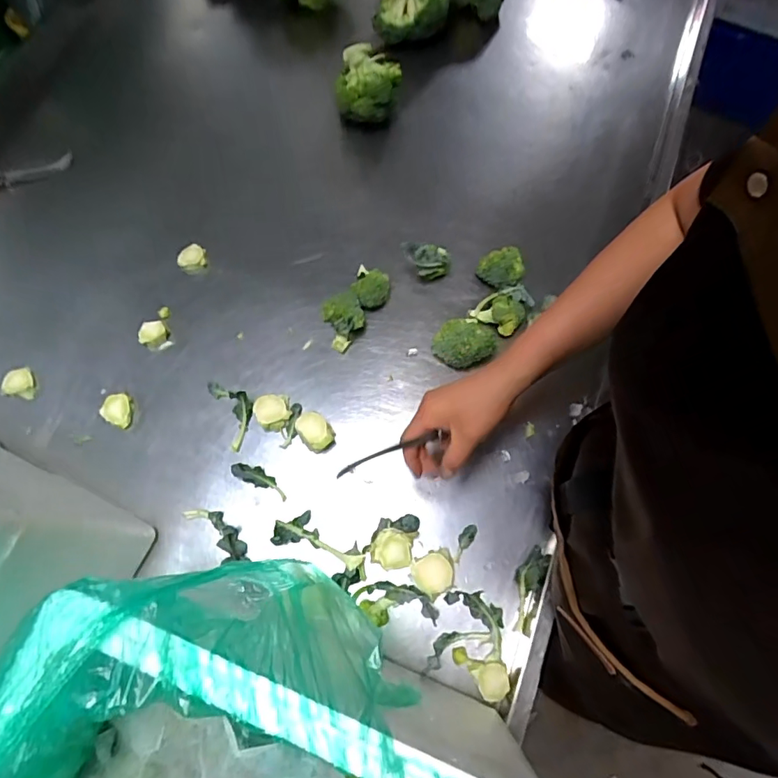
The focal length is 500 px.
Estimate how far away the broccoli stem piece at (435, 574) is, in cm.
62.1
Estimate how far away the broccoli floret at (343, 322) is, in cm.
72.4
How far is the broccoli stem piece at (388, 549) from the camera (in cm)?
63.1
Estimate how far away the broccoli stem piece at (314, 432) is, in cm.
67.7
